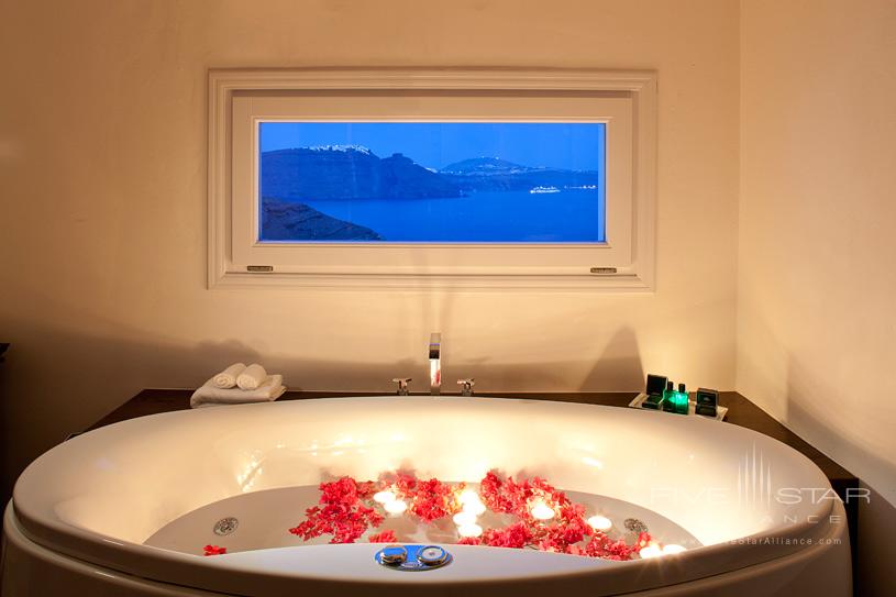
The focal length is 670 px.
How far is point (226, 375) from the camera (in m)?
2.117
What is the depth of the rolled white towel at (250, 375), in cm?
213.1
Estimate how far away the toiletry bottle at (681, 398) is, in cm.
202.1
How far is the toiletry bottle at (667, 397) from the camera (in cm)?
205.3
